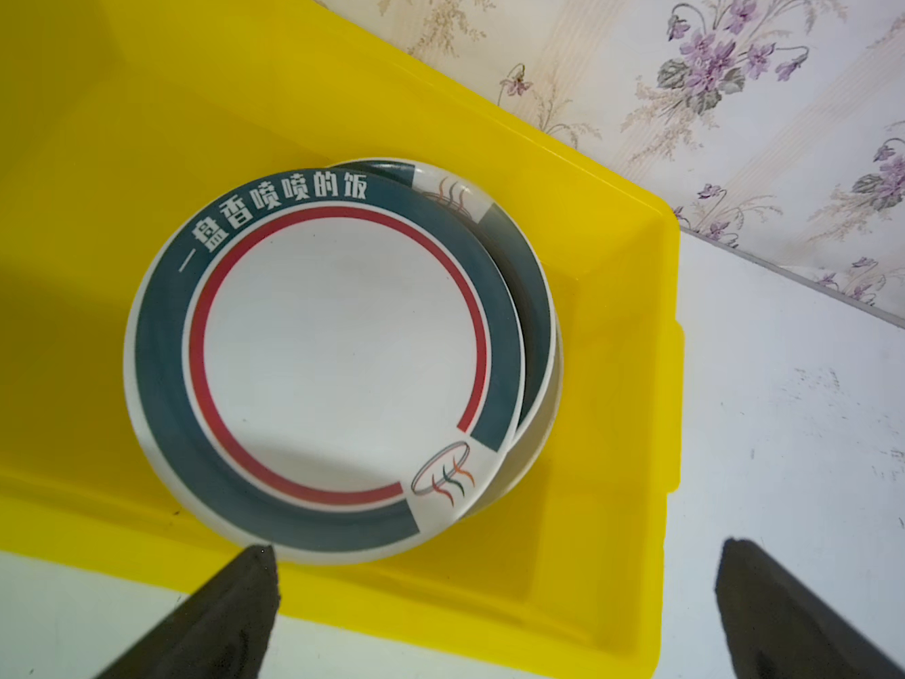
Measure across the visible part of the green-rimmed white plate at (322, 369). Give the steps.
True size ≈ 17.5 cm
Edge pixels: (124, 365), (523, 365)
Size in the image = 523 − 124 = 399 px
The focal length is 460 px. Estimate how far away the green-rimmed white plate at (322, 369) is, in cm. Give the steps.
Distance = focal length × true size ÷ size in the image = 460 × 17.5 ÷ 399 = 20.2 cm
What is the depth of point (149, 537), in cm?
13.9
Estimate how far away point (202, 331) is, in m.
0.195
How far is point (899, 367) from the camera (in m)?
0.515
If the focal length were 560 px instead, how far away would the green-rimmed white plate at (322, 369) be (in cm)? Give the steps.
Distance = focal length × true size ÷ size in the image = 560 × 17.5 ÷ 399 = 24.6 cm
